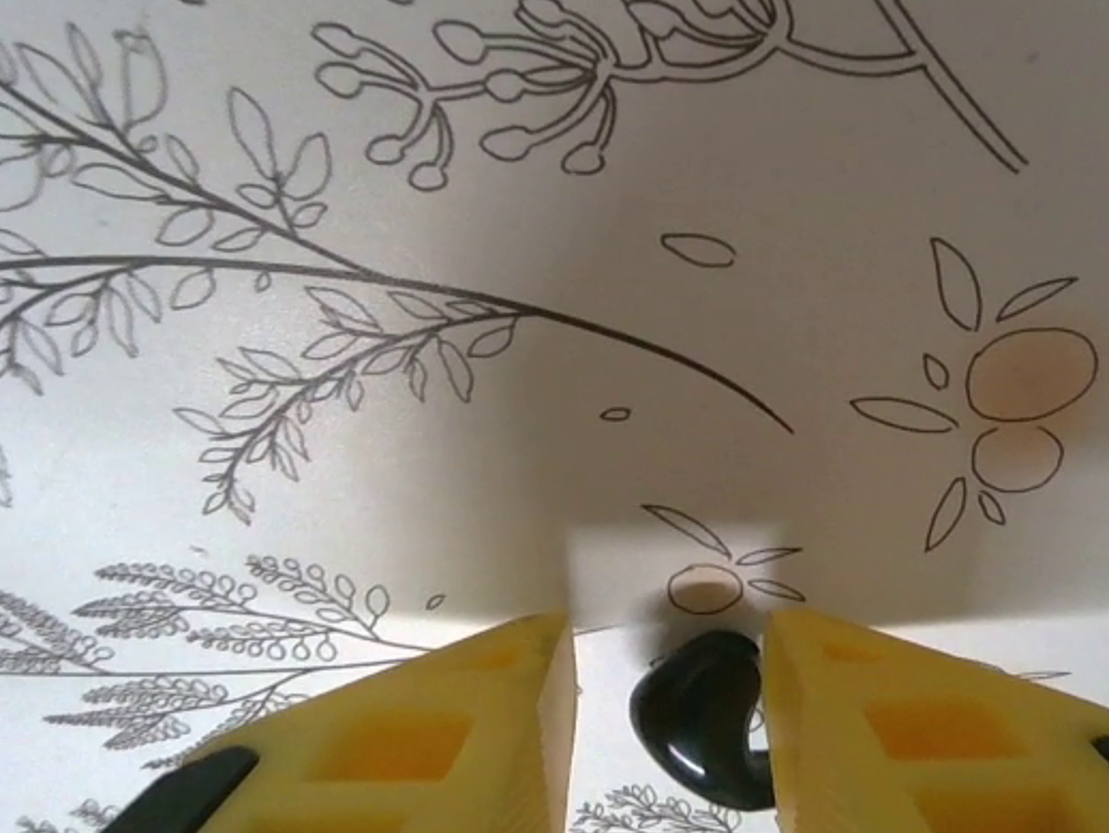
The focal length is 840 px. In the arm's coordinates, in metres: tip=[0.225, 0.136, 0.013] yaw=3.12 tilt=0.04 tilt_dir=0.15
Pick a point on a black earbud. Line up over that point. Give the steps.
Black earbud: pixel (692, 705)
Going straight down, the gripper lands at: (670, 617)
Error right in the picture ~ 0.002 m
Error up in the picture ~ -0.007 m
Picture right, in the arm's axes = (cos(yaw), sin(yaw)) = (cos(3.12), sin(3.12)) = (-1.000, 0.022)
Picture up, in the arm's axes = (-sin(yaw), cos(yaw)) = (-0.022, -1.000)
Move = error right * picture right + error up * picture up = 0.002 * (-1.000, 0.022) + (-0.007) * (-0.022, -1.000) = (-0.002, 0.007) m
Goal = tip + move = (0.225, 0.136) + (-0.002, 0.007) = (0.223, 0.143) m
Length of the move = sqrt((-0.002)**2 + 0.007**2) = 0.007 m
Lined up to begin with (within 0.02 m)? 0.007 < 0.02, so yes
